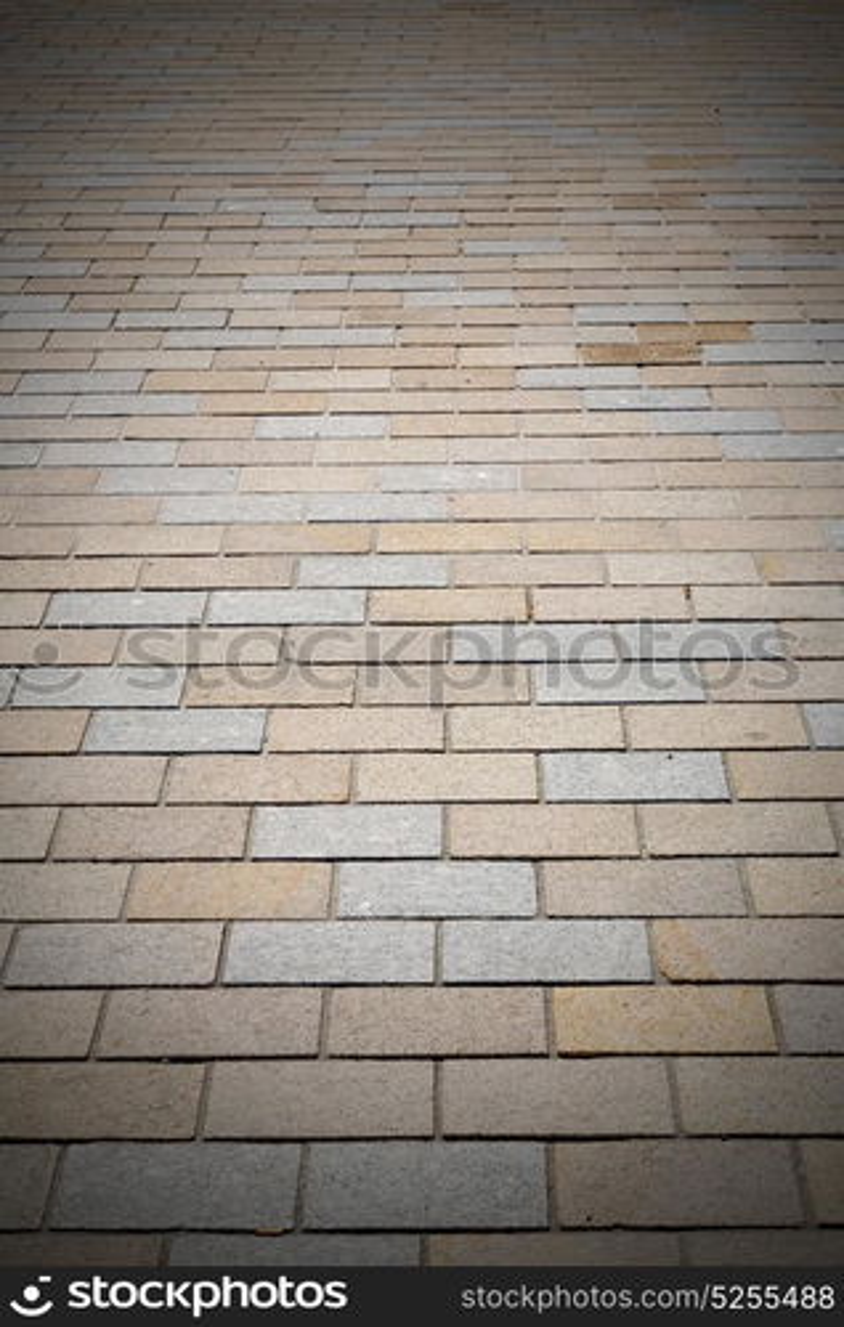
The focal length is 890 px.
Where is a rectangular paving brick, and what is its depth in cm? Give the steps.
Location: (678, 1185)
Edges: (558, 1182), (794, 1185)
Span in the image = sqrt((794 - 558)**2 + (1185 - 1182)**2) = 236 px
Actual span ~ 19.7 cm
Distance = focal length * actual span / span in the image = 890 * 19.7 / 236 = 74.3 cm
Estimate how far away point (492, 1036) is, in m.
0.803
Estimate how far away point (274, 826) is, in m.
0.911
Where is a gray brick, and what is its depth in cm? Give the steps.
Location: (295, 1251)
Edges: (171, 1251), (420, 1251)
Span in the image = 420 - 171 = 249 px
Actual span ~ 20.4 cm
Distance = focal length * actual span / span in the image = 890 * 20.4 / 249 = 72.9 cm
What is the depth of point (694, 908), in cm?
85.8
